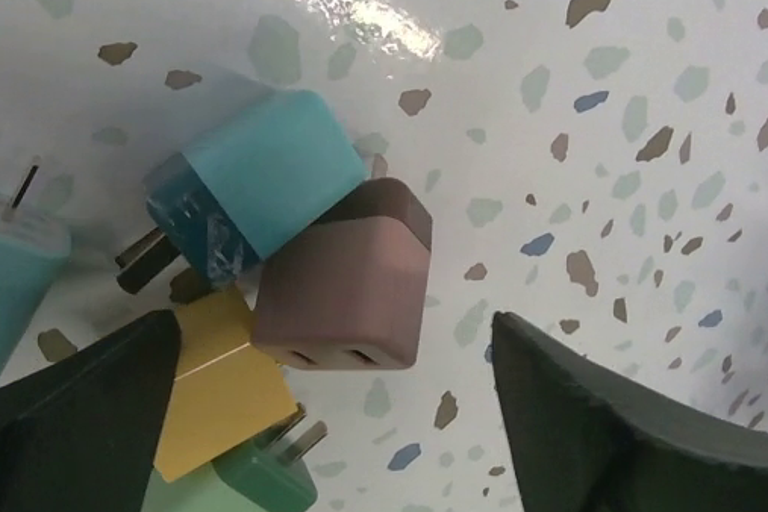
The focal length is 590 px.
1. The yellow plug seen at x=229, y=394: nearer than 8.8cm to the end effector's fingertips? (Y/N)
Y
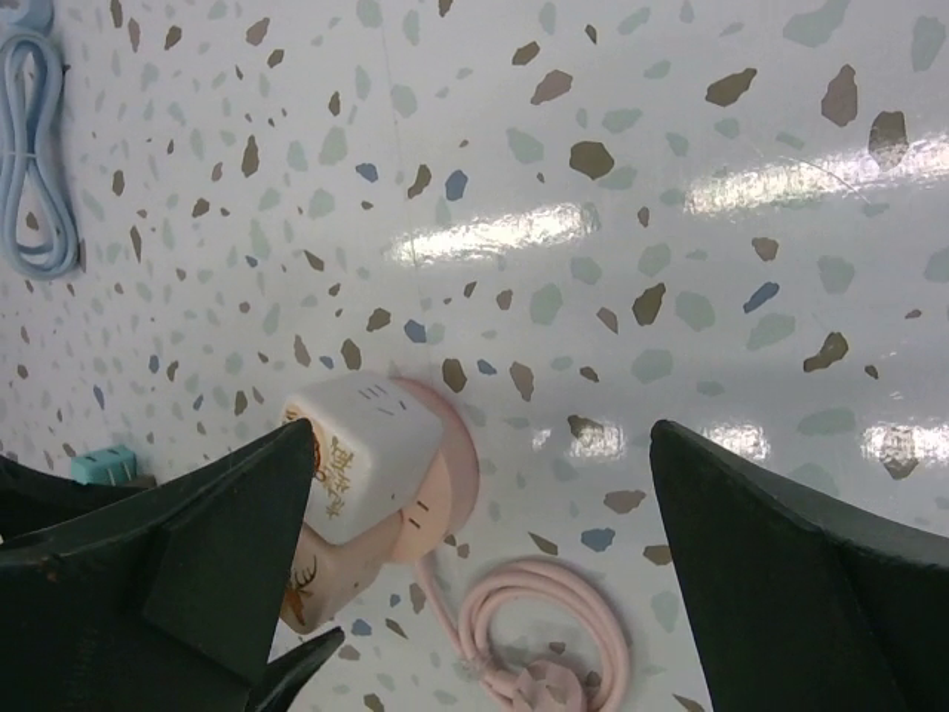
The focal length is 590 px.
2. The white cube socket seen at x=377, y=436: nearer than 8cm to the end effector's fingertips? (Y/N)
N
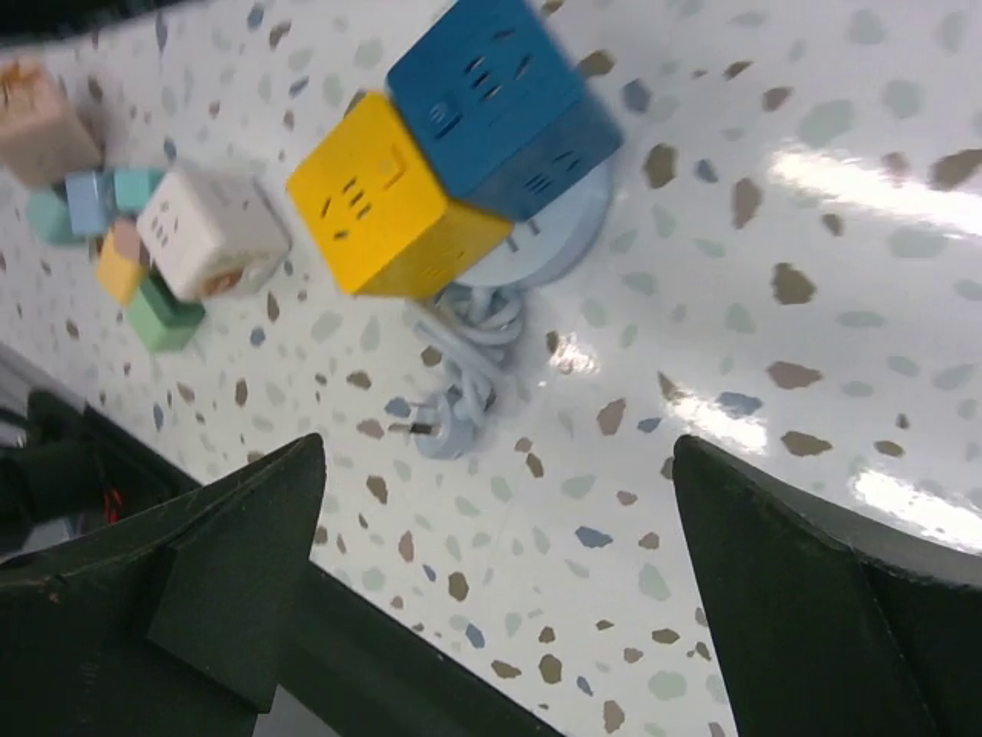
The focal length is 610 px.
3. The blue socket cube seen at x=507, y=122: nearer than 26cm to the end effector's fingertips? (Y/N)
Y
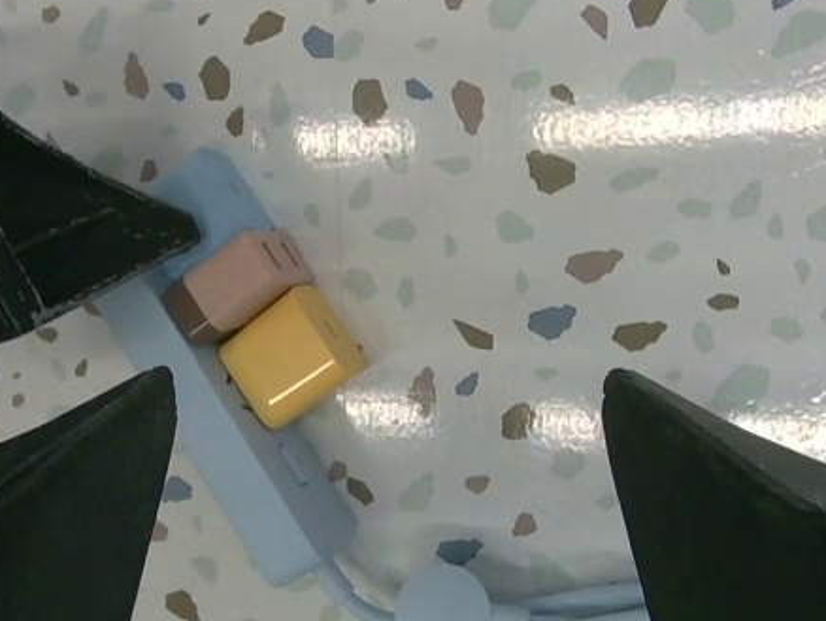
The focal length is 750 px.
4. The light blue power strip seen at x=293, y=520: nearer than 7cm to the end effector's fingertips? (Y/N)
N
